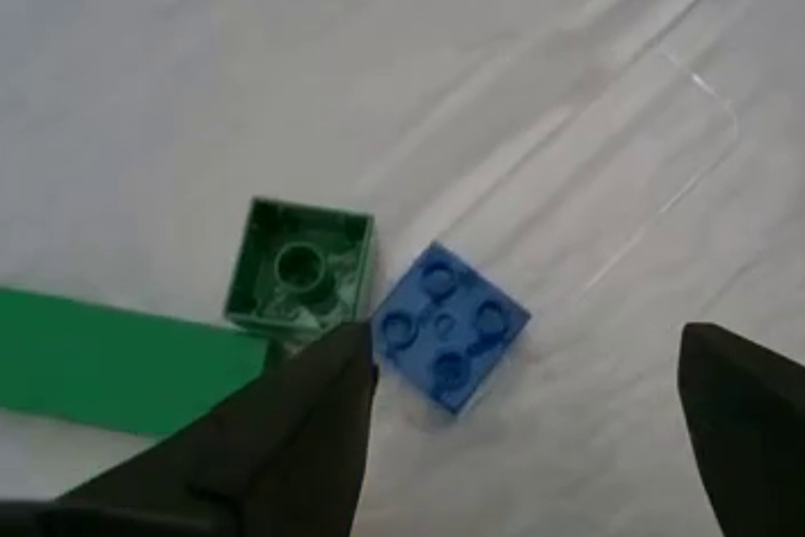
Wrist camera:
> Would pushing the blue block located at [447, 321] to the right, as seen from the camera, move it toward the green brick located at [26, 350]?
No
> If the green brick located at [26, 350] were slid sideways to the nearer side edge of the photo, which edge would it reach, left or right?
Left
